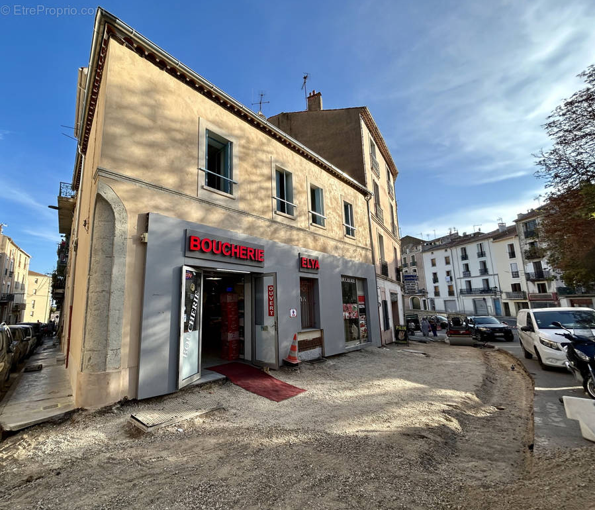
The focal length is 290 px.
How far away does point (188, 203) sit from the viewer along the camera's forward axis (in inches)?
267

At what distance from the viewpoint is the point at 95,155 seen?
6431 mm

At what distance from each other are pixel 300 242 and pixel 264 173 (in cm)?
257

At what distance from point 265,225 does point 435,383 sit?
616 centimetres

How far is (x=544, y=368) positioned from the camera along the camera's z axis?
27.2 feet

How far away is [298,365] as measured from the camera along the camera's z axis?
8312 mm

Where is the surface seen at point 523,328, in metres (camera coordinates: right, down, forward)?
(7.17, 2.33, 9.30)

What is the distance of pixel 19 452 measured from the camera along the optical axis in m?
3.77

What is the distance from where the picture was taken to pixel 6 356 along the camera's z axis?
613 cm

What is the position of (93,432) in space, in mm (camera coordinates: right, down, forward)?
(-2941, 2560, 4270)

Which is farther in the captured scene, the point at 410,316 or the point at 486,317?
the point at 410,316

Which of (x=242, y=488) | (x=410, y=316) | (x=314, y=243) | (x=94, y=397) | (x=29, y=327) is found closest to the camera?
(x=242, y=488)

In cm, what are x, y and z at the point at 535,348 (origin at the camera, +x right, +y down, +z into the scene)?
(711, 279, 876)

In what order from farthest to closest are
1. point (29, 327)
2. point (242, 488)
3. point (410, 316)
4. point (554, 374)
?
point (410, 316) > point (29, 327) > point (554, 374) > point (242, 488)

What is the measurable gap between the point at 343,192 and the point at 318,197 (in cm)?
215

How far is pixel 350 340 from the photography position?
11.9m

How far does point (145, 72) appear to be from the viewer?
258 inches

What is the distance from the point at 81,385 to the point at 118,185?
11.9ft

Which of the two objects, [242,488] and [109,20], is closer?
[242,488]

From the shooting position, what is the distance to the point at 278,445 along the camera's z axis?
12.9 feet

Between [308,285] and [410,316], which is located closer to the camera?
[308,285]

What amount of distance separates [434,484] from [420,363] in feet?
25.3

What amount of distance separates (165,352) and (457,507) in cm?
509
